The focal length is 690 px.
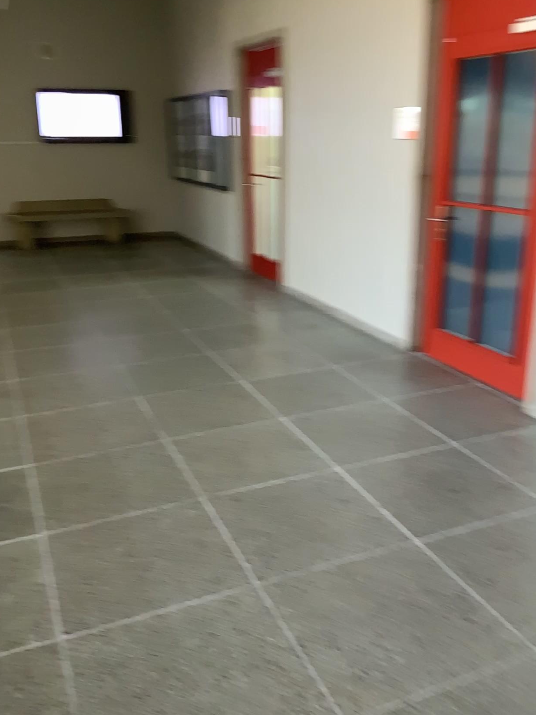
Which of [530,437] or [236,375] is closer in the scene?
[530,437]

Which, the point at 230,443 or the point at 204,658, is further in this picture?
the point at 230,443

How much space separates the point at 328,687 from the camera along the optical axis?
206 cm

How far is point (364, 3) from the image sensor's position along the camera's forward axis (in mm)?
4688

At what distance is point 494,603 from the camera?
2407 mm

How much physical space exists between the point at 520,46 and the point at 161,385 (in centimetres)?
288

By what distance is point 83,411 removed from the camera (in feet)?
13.3

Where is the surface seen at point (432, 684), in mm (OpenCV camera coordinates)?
(488, 970, 2062)

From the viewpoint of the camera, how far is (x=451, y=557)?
2666 millimetres

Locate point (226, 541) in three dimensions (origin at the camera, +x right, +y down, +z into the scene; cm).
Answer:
(-16, 74, 279)

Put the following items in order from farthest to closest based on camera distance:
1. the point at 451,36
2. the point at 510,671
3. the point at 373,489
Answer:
the point at 451,36 → the point at 373,489 → the point at 510,671

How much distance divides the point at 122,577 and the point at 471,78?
3.59 m

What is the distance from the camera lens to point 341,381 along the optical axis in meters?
4.48

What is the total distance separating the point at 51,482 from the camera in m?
3.26

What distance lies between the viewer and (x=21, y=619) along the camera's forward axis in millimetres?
2373

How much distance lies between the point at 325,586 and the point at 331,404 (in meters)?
1.73

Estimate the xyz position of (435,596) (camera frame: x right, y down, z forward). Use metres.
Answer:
(0.59, 0.84, 2.45)

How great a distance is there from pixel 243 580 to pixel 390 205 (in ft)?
10.2

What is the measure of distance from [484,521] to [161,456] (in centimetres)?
158

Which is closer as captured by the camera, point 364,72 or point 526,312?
point 526,312

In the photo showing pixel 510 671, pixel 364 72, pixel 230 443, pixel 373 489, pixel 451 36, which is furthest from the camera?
pixel 364 72

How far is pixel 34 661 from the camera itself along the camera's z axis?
2184 millimetres

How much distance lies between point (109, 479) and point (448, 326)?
273 centimetres
